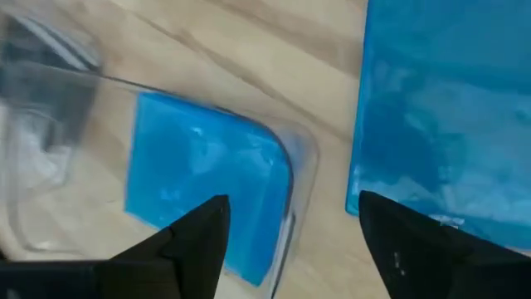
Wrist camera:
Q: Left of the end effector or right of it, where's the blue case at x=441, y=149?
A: right
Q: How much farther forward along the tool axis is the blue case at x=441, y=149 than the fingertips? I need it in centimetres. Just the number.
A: 7.5
